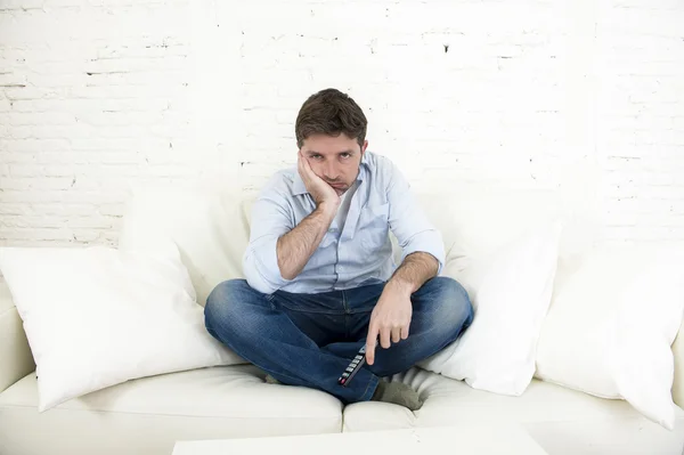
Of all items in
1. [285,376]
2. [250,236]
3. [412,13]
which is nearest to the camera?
[285,376]

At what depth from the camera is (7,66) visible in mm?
2469

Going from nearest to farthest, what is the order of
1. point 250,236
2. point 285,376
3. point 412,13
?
point 285,376, point 250,236, point 412,13

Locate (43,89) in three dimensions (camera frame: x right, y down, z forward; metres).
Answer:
(-1.29, -0.60, 2.47)

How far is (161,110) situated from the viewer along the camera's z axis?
8.04 feet

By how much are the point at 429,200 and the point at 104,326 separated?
1.22 metres

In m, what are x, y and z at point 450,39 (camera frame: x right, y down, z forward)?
(0.46, -0.79, 2.39)

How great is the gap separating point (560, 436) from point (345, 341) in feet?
2.30

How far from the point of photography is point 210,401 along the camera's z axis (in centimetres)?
144

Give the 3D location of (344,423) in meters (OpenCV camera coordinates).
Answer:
(0.01, 0.49, 1.41)

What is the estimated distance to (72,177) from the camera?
252 cm

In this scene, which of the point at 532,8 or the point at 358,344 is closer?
the point at 358,344

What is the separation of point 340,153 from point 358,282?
1.47 feet

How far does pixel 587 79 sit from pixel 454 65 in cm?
57

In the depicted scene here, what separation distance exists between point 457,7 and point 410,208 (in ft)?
3.27

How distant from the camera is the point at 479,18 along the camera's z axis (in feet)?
7.81

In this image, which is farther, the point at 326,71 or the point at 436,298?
the point at 326,71

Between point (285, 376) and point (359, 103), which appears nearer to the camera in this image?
point (285, 376)

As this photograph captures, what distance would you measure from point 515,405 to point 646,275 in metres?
0.50

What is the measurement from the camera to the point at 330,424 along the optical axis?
4.64 feet

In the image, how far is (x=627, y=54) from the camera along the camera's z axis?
95.0 inches

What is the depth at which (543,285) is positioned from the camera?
5.33 ft

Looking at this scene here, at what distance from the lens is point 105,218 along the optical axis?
2.55 m
